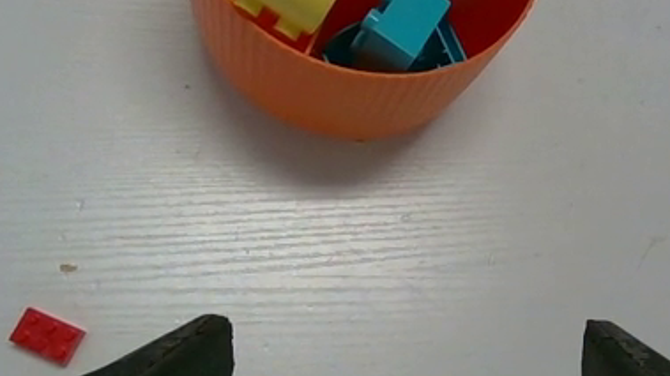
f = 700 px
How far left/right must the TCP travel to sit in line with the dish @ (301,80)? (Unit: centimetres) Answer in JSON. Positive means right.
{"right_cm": -5}

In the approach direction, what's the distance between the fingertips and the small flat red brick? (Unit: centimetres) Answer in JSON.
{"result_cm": 8}

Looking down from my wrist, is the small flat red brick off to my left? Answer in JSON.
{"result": true}

